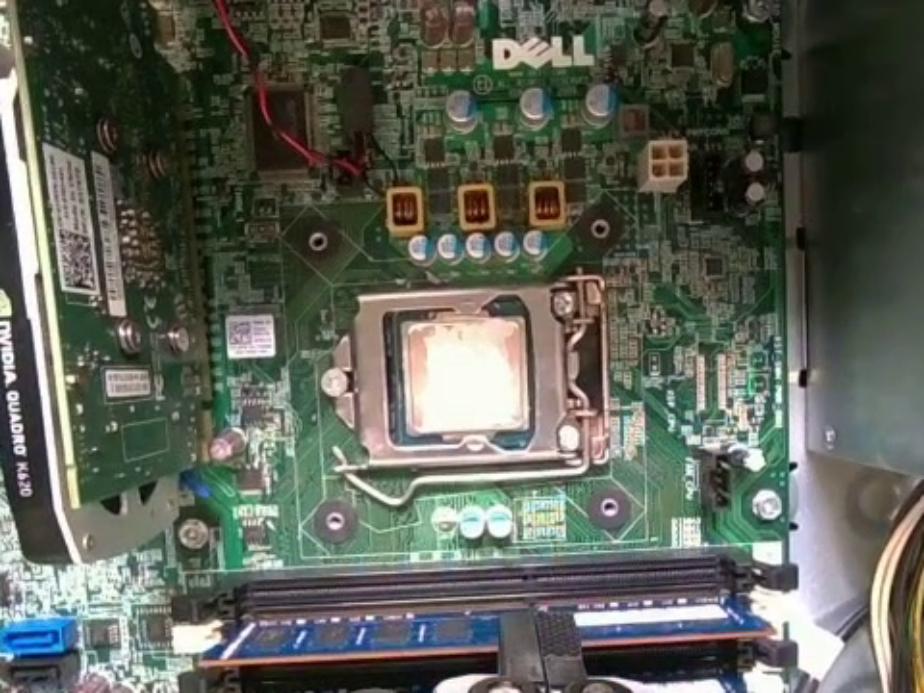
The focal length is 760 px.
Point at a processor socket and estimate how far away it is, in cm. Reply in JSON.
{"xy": [484, 384], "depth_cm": 20.1}
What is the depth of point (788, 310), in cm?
21.2
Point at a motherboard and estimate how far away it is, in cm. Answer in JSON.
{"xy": [378, 268], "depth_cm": 20.2}
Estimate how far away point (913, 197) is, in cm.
16.0
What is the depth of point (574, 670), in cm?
14.5
